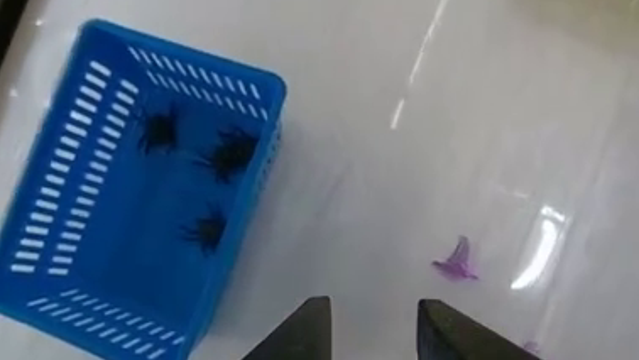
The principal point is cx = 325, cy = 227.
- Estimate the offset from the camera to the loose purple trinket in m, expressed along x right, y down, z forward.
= 0.070, 0.018, 0.289
